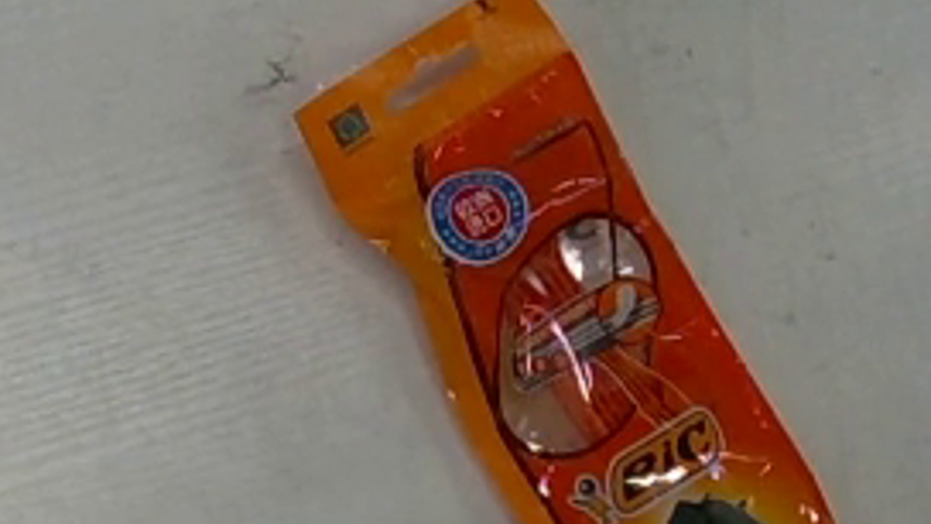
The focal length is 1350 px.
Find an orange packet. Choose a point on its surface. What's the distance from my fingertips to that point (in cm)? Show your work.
Where the fingertips would meet: pixel (310, 520), depth ≈ 14.9 cm
Orange packet: pixel (610, 409), depth ≈ 33.0 cm
Forward = object depth - fingertip depth = 33.0 - 14.9 = 18.1 cm
Right of the fingertips ≈ 6.7 cm
Down from the fingertips ≈ -0.6 cm
Distance = √(forward² + right² + down²) = √(18.1² + 6.7² + (-0.6)²) = 19.3 cm
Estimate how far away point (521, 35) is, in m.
0.331
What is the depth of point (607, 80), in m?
0.352
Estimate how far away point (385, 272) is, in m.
0.342
